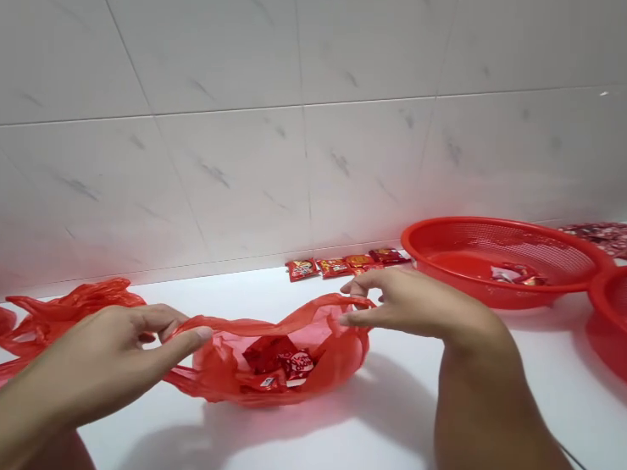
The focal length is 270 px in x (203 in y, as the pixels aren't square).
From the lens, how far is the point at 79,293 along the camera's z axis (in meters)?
0.523

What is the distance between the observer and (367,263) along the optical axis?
2.194 feet

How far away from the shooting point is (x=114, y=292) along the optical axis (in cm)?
51.8

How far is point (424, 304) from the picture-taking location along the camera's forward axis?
22.0 cm

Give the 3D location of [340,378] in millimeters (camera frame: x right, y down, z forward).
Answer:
(33, 233, 312)

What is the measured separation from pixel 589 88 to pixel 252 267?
0.887 m

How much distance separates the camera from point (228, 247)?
63.6 centimetres

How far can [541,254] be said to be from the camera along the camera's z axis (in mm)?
710

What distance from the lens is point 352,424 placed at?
0.324 metres

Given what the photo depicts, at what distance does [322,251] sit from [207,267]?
0.306 m

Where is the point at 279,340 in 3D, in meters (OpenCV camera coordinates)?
(-0.056, 0.228, 0.415)

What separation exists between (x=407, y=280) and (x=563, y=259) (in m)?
0.676

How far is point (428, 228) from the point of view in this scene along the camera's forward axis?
2.032ft

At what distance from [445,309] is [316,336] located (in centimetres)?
28.0

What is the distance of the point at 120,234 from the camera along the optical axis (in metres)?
0.555

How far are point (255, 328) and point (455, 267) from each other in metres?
0.533

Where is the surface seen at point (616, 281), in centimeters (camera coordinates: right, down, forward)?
(45.2, 9.4, 42.6)
